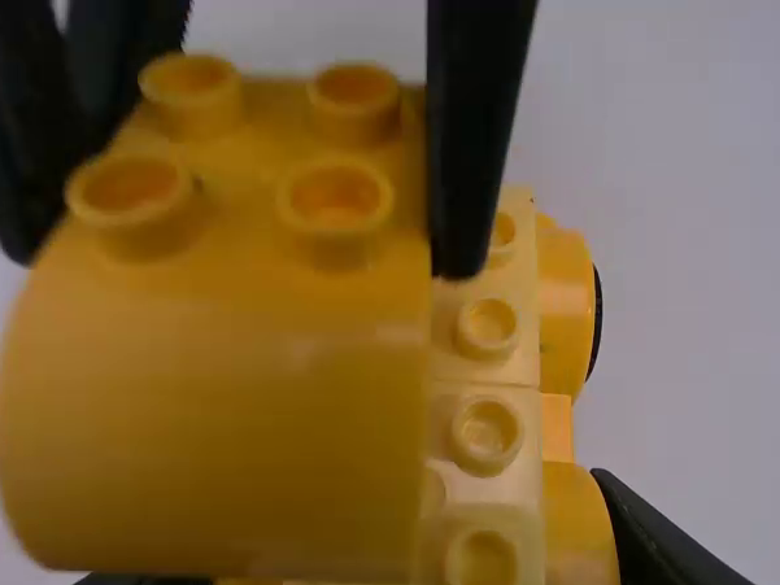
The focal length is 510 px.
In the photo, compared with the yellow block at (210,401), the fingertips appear lower.
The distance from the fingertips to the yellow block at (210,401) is 3 in.
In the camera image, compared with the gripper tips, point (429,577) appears lower.
